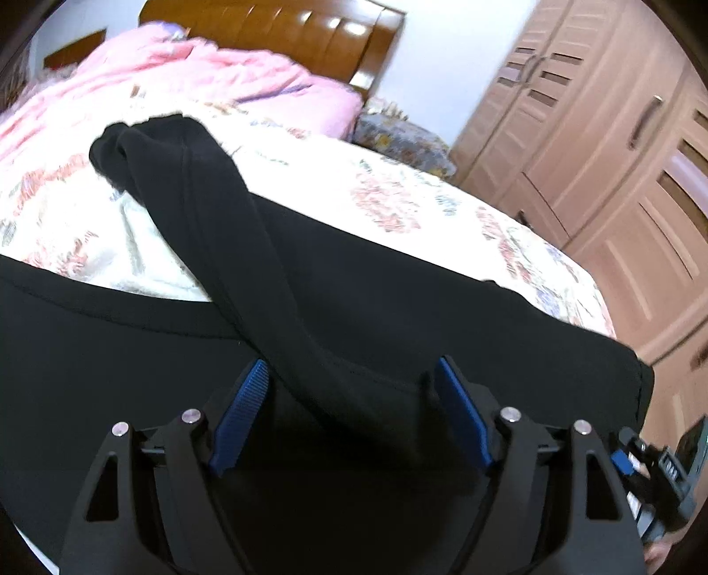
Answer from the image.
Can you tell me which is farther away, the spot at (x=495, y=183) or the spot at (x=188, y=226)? spot at (x=495, y=183)
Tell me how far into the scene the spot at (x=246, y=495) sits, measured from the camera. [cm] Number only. 9
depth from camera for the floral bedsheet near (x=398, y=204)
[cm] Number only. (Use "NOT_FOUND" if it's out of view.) 29
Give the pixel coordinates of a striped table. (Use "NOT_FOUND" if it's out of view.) NOT_FOUND
